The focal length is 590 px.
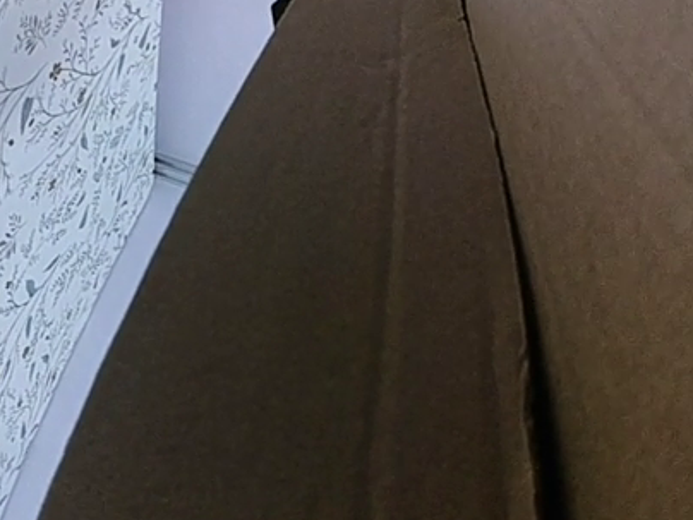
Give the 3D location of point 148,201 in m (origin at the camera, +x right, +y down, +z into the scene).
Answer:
(-0.330, -0.099, 0.937)

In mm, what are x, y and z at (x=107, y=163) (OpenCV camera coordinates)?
(-289, -119, 665)

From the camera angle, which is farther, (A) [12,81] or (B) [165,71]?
(B) [165,71]

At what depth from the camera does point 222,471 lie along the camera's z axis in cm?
6.5

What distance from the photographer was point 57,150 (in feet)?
1.651

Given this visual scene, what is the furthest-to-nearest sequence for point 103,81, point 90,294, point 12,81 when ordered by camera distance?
1. point 90,294
2. point 103,81
3. point 12,81

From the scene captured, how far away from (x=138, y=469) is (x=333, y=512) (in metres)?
0.024

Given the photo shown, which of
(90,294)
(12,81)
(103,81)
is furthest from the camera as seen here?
(90,294)

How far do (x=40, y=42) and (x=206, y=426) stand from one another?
0.432 m

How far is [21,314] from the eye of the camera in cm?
54.1

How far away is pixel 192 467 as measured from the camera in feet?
0.215

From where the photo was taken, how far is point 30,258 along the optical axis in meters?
0.519

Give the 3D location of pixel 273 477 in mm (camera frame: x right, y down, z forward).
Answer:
(-8, 25, 65)

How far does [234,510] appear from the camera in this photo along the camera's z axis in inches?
2.42

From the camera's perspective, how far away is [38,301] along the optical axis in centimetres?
58.2

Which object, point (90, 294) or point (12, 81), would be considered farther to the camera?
point (90, 294)

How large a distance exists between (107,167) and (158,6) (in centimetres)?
20.7

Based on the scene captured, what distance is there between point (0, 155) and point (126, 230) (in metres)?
0.473

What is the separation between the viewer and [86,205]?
25.26 inches

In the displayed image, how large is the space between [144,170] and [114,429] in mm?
851

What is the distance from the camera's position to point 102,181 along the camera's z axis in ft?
2.200

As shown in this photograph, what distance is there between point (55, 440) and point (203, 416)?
2.534ft
